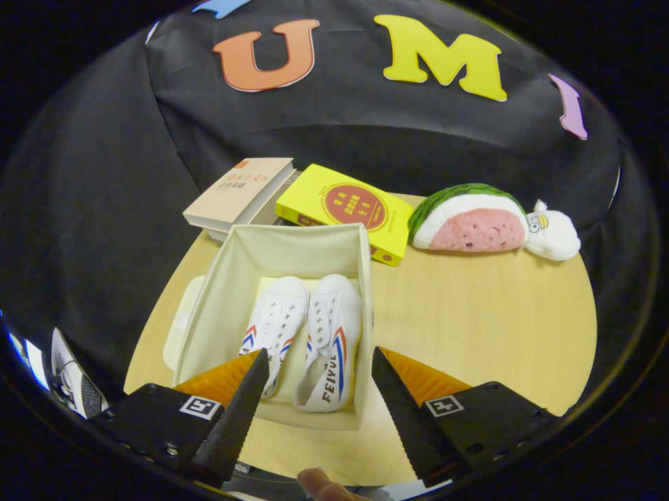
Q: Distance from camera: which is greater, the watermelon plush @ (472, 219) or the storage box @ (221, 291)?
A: Between the watermelon plush @ (472, 219) and the storage box @ (221, 291), the more distant from the lens is the watermelon plush.
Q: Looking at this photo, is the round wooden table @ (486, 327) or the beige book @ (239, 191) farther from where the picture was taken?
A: Measured from the camera, the farther of the round wooden table @ (486, 327) and the beige book @ (239, 191) is the beige book.
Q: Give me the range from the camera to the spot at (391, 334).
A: Along the camera's viewing axis, the spot at (391, 334) is 32.9 centimetres out.
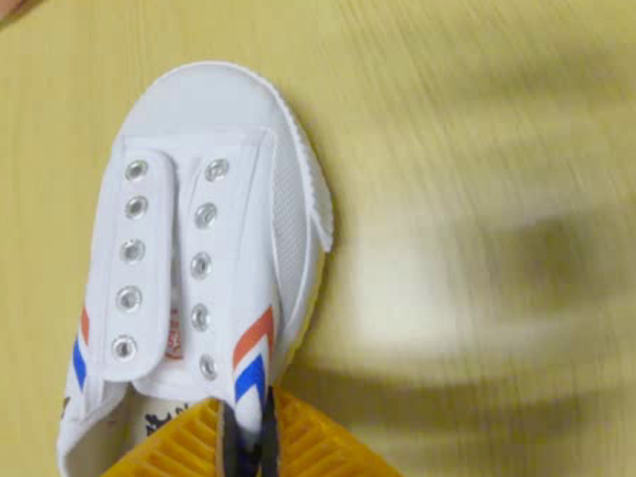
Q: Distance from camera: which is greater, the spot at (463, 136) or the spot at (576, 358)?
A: Between the spot at (463, 136) and the spot at (576, 358), the more distant from the lens is the spot at (463, 136).
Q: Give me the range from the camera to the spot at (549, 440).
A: Along the camera's viewing axis, the spot at (549, 440) is 14.4 centimetres out.
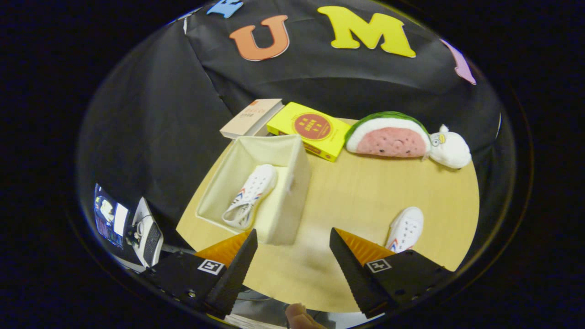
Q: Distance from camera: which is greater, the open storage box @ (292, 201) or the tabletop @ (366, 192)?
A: Between the open storage box @ (292, 201) and the tabletop @ (366, 192), the more distant from the lens is the tabletop.
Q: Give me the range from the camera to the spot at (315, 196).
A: Along the camera's viewing axis, the spot at (315, 196) is 40.1 centimetres out.
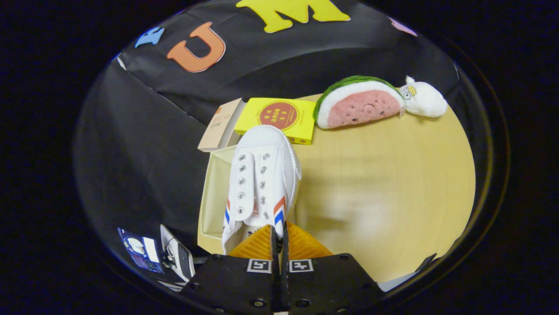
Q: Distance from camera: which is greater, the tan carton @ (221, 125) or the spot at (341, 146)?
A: Between the tan carton @ (221, 125) and the spot at (341, 146), the more distant from the lens is the tan carton @ (221, 125).
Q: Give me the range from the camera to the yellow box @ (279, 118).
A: Along the camera's viewing axis, the yellow box @ (279, 118) is 43.9 centimetres out.
